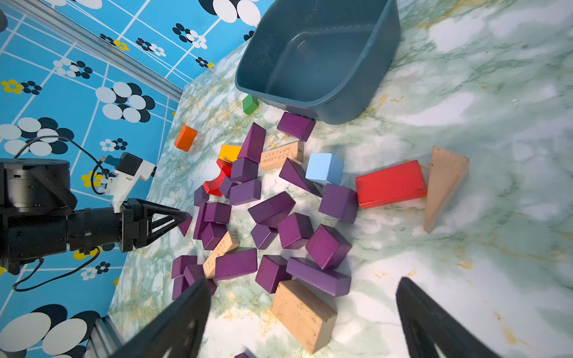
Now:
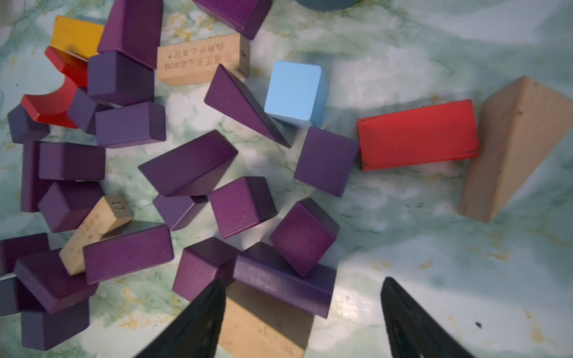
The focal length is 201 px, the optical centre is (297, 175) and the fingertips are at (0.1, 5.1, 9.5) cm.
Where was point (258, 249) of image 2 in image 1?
[302, 258]
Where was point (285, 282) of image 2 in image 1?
[312, 273]
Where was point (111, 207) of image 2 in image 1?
[230, 237]
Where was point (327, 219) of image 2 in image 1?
[341, 238]
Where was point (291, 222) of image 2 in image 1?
[316, 236]
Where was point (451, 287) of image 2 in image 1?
[433, 292]
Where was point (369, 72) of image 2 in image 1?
[365, 151]
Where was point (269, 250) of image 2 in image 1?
[308, 260]
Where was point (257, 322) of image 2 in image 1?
[296, 300]
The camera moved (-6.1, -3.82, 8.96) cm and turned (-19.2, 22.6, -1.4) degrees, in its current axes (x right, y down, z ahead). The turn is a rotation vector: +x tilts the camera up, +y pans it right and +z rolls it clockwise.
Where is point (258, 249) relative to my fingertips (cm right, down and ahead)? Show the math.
Match in image 1: (302, 258)
Lens distortion: small
Corrected for the turn = (302, 258) rotated by (19.2, -22.6, 1.4) degrees = (220, 188)
Parallax in y = 188 - 249 = -61 px
Pixels from centre = 188 - 175 = 13 px
Depth = (focal length * move down - pixels from centre * move ahead) / parallax = (201 * (-3.82) - 13 * 8.96) / (-61) = (-767.82 - 116.48) / (-61) = -884.3 / (-61) = 14.5 cm
Right of the camera: about -2.8 cm
Down from the camera: about 5.1 cm
Offset = (right, down, depth) - fingertips = (-2.8, 5.1, 14.5) - (0.1, 5.1, 9.5) = (-2.9, 0.0, 5.0) cm
Between the fingers? no
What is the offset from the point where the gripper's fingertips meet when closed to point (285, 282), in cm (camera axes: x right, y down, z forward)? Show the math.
Match in image 1: (312, 273)
Lens distortion: small
Corrected for the turn = (312, 273) rotated by (19.2, -22.6, 1.4) degrees = (231, 200)
Parallax in y = 200 - 282 = -82 px
Pixels from centre = 200 - 175 = 25 px
Depth = (focal length * move down - pixels from centre * move ahead) / parallax = (201 * (-3.82) - 25 * 8.96) / (-82) = (-767.82 - 224) / (-82) = -991.82 / (-82) = 12.1 cm
Right of the camera: about -0.7 cm
Down from the camera: about 6.1 cm
Offset = (right, down, depth) - fingertips = (-0.7, 6.1, 12.1) - (0.1, 5.1, 9.5) = (-0.8, 1.0, 2.6) cm
Between the fingers? no
